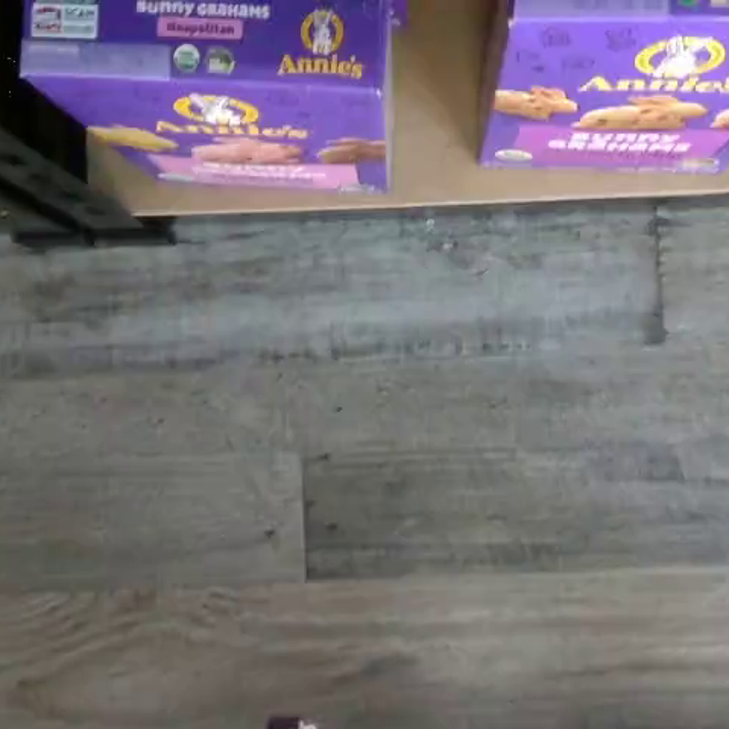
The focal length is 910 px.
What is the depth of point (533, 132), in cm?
46.8
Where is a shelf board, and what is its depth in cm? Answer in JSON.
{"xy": [441, 49], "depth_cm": 54.1}
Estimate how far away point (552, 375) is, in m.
0.60
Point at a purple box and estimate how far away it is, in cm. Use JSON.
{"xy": [265, 94], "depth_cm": 35.2}
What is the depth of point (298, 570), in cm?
60.4
